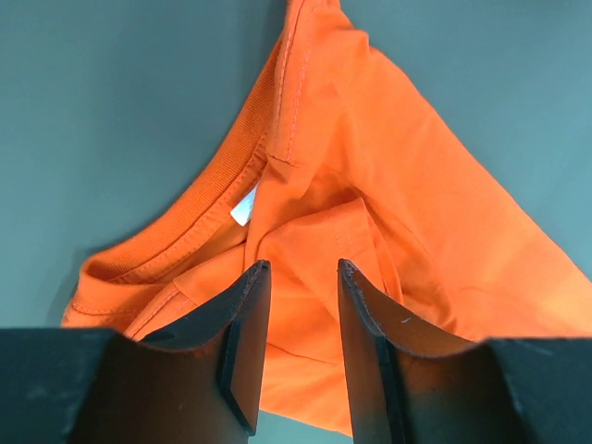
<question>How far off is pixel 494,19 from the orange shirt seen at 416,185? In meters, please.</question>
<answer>0.108</answer>
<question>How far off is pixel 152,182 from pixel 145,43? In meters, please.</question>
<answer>0.066</answer>
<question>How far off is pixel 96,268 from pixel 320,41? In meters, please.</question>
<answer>0.156</answer>
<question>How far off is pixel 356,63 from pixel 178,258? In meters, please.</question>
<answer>0.136</answer>
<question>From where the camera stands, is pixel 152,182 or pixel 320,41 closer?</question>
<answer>pixel 320,41</answer>
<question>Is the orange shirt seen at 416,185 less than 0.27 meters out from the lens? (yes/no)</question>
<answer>yes</answer>
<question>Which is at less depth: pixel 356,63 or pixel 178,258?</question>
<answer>pixel 356,63</answer>
